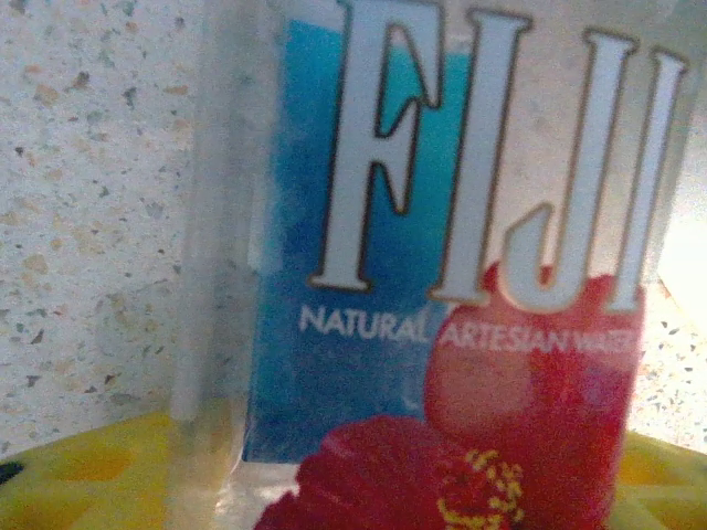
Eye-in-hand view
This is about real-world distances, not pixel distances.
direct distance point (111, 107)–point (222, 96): 2.0 centimetres
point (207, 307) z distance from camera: 8.7 centimetres
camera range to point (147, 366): 8.8 centimetres
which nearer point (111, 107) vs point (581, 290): point (581, 290)
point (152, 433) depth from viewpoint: 7.3 centimetres
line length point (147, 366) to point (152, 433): 1.9 centimetres
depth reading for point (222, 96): 8.1 centimetres
